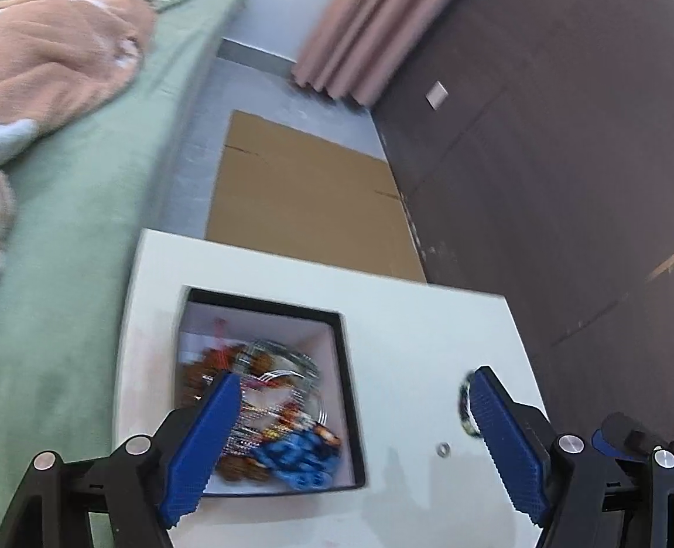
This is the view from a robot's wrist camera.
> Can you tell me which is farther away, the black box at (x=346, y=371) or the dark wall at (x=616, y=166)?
the dark wall
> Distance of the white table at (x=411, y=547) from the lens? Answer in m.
0.215 meters
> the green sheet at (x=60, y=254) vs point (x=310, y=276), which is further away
point (x=310, y=276)
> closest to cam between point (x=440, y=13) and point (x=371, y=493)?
point (x=371, y=493)
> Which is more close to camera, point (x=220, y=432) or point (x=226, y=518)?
point (x=220, y=432)
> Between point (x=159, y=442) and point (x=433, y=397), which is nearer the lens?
point (x=159, y=442)
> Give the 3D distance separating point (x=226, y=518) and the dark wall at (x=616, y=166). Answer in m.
0.920 meters
